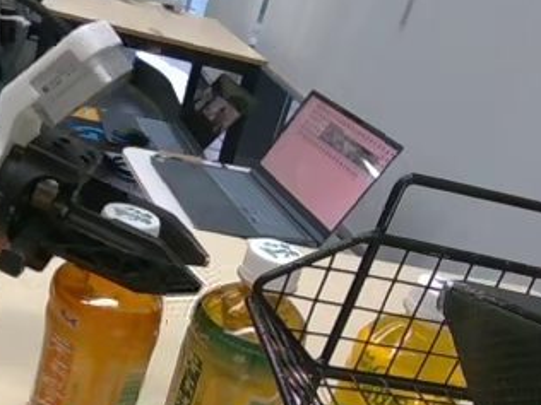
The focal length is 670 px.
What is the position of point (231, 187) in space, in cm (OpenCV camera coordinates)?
(-7.3, -2.5, 123.1)

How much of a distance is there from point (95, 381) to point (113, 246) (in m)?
0.08

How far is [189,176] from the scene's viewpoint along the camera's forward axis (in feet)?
4.05

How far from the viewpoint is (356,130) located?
1170 millimetres

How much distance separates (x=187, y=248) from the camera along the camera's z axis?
1.095ft

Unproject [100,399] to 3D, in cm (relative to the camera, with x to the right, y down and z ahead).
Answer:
(-8.6, 10.0, 32.6)

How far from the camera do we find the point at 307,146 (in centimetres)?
124.5

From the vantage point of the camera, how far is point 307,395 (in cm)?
19.7

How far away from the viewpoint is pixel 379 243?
0.23 m

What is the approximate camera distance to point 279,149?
1294mm

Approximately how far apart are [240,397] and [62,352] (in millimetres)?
94

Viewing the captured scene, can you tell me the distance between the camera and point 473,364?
10.0cm

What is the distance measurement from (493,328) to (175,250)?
24.1cm

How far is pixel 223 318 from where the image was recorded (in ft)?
1.12

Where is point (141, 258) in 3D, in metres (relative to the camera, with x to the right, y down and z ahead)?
(-0.058, 0.026, 0.296)
